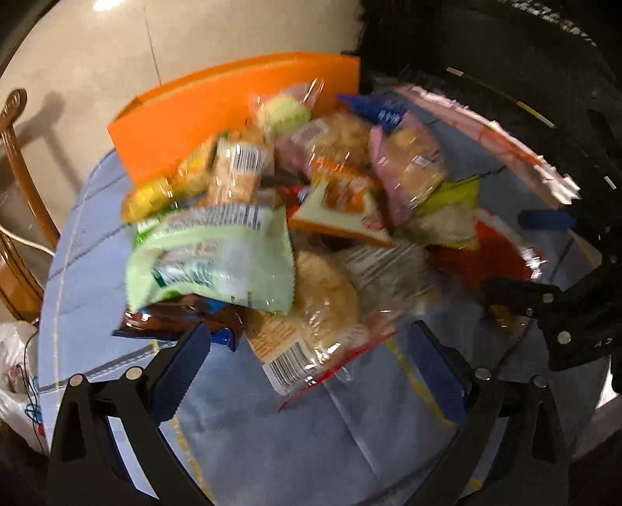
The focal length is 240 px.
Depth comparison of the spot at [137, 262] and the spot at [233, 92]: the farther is the spot at [233, 92].
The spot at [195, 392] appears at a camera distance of 127 mm.
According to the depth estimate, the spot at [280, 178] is 213 mm from the camera.
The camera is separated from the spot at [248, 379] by 133 mm.
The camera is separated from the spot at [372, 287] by 123 mm.
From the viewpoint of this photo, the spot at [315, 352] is 117 mm away.
